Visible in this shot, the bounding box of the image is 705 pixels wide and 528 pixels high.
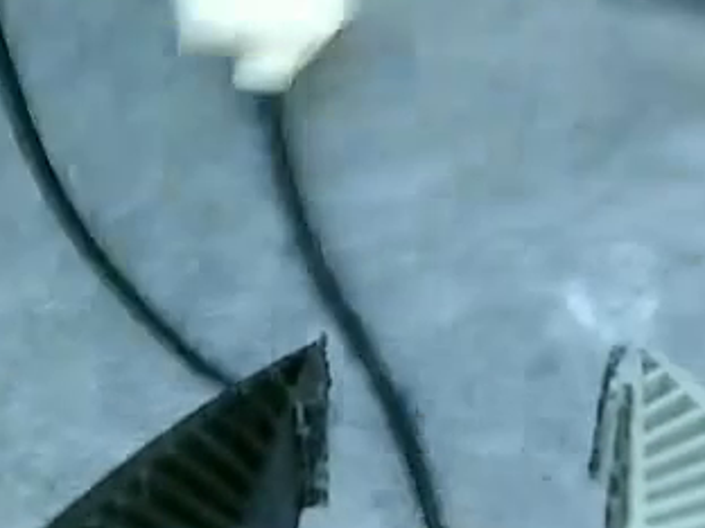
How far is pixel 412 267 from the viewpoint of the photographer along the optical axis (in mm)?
221

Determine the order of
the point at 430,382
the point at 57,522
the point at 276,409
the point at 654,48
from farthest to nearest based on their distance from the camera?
the point at 430,382 → the point at 654,48 → the point at 276,409 → the point at 57,522

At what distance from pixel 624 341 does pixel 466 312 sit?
0.115ft

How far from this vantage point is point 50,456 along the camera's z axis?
25.5 centimetres

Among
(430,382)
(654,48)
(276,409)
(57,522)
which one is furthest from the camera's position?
(430,382)

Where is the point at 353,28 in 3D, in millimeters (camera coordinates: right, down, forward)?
(0, -46, 199)

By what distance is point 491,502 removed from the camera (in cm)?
24.6

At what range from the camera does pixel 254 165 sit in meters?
0.21

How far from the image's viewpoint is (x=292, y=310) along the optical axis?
0.752ft

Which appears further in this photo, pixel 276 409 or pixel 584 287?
pixel 584 287

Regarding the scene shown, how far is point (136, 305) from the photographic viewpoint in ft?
0.76

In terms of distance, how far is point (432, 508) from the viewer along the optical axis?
249mm

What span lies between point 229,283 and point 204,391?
30 mm

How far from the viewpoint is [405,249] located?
0.22 m

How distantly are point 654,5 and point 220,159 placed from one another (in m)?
0.09

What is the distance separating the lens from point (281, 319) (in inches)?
9.07

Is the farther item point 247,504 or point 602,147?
point 602,147

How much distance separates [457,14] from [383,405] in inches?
3.60

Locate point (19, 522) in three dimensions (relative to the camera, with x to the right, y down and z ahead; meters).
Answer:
(-0.085, 0.066, 0.265)

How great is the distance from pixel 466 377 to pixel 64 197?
9.8 centimetres

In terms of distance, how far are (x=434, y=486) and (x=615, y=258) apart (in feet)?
0.24

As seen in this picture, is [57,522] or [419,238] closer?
[57,522]

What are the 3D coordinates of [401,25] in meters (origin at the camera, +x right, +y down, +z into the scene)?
(0.009, -0.047, 0.198)
